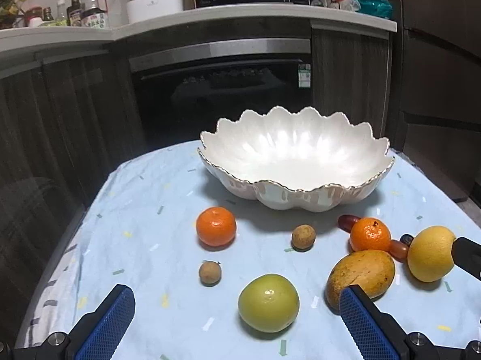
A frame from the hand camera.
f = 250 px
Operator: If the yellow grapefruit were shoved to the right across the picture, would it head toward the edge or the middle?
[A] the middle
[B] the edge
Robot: B
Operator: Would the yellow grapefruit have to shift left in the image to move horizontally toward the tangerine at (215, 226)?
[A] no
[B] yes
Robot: B
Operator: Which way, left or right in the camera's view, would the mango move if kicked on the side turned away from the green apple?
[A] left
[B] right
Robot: A
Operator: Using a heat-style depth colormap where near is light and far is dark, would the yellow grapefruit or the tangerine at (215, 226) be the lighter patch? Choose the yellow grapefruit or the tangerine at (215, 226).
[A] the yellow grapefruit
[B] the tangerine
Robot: A
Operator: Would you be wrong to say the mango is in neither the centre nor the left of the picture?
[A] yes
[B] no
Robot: B
